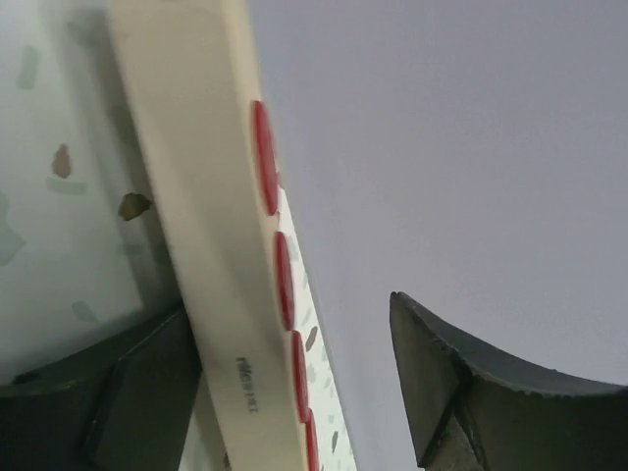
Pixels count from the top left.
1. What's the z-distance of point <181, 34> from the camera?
Roughly 9.0 centimeters from the viewpoint.
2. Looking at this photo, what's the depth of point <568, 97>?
18.0 centimeters from the camera.
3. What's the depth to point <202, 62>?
That's 9.2 centimeters.
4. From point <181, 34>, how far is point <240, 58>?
I'd say 1.5 centimeters.
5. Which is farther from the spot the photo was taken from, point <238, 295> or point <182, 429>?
Point <238, 295> is further.
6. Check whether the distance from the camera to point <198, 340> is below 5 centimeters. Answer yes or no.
No.
